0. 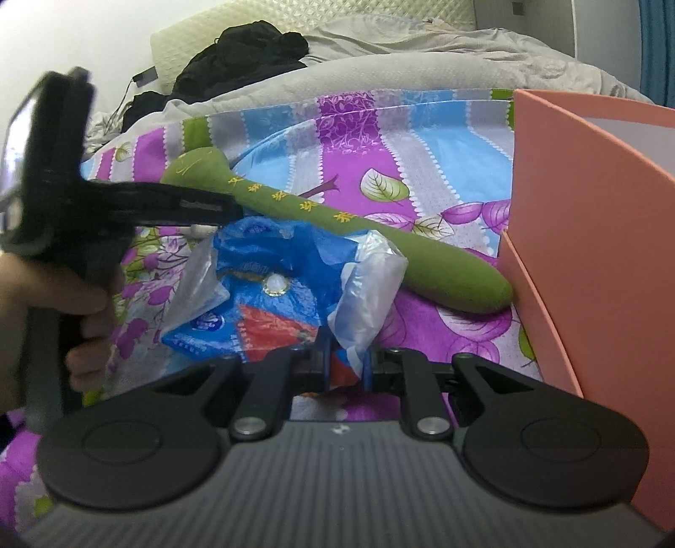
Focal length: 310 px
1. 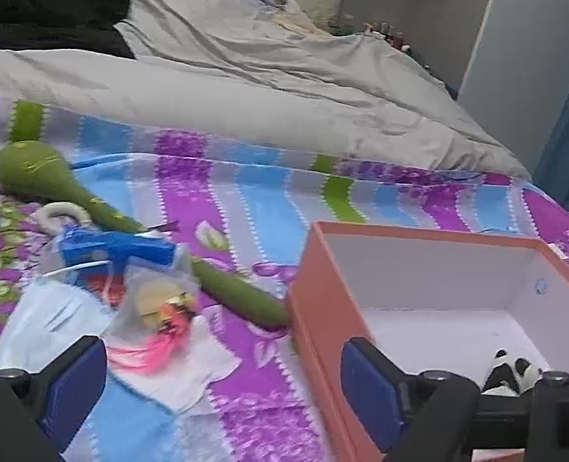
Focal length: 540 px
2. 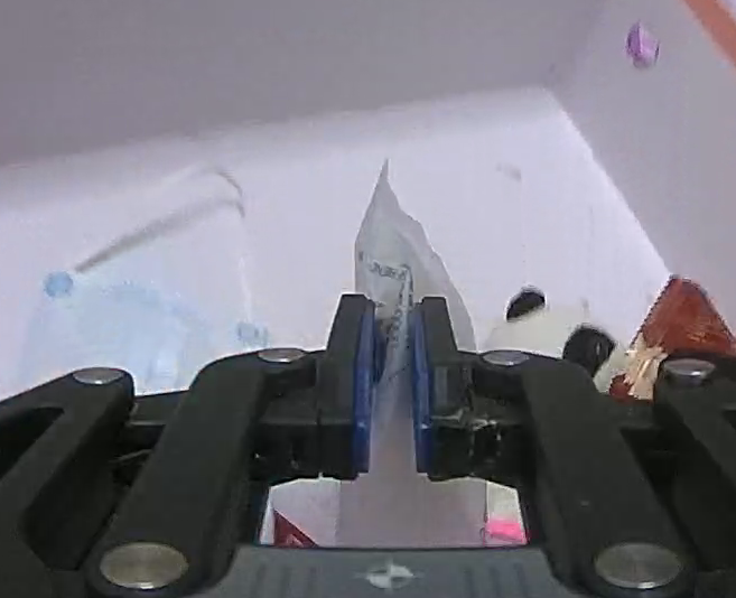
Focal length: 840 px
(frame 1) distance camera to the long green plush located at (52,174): 64.5 cm
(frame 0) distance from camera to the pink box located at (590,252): 8.5 cm
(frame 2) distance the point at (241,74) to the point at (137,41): 5.3 cm
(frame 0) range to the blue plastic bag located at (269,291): 14.4 cm
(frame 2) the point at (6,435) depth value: 8.6 cm
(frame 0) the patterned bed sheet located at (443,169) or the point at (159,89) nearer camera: the patterned bed sheet located at (443,169)
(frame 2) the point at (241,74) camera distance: 32.5 cm
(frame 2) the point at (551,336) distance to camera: 28.9 cm
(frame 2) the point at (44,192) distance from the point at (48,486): 26.8 cm
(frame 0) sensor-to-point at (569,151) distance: 8.8 cm
